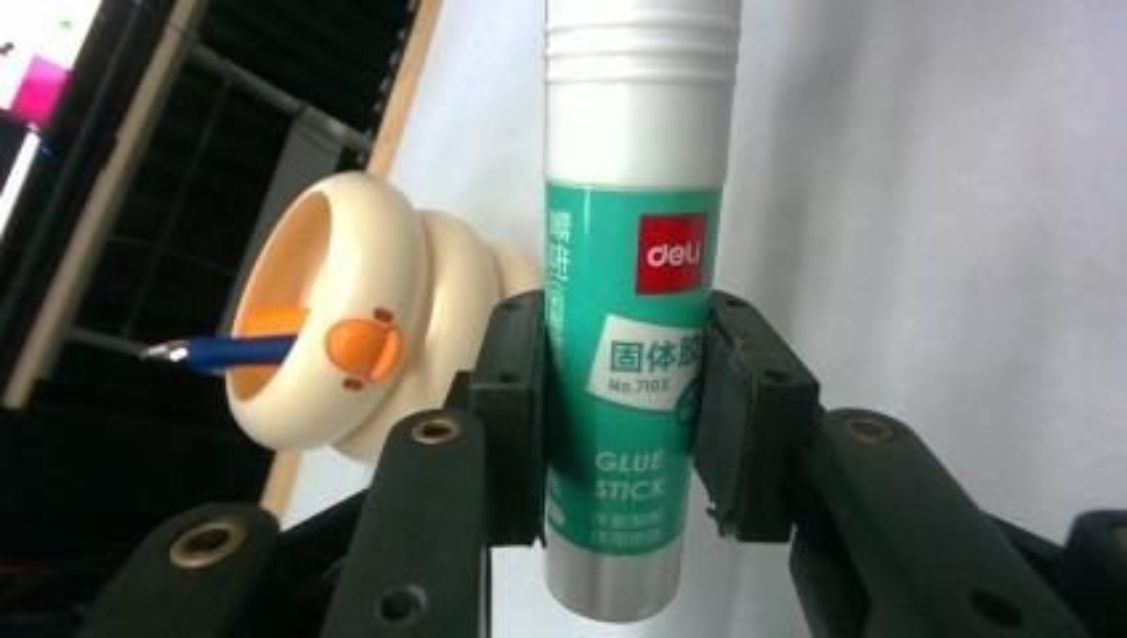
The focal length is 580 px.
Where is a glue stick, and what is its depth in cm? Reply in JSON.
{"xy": [639, 81], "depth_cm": 7.5}
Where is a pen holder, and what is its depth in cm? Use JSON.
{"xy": [381, 280], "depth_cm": 17.7}
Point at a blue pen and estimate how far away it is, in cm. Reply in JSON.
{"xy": [205, 352], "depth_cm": 20.7}
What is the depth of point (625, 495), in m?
0.093
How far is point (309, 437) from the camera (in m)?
0.185
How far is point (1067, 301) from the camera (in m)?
0.129
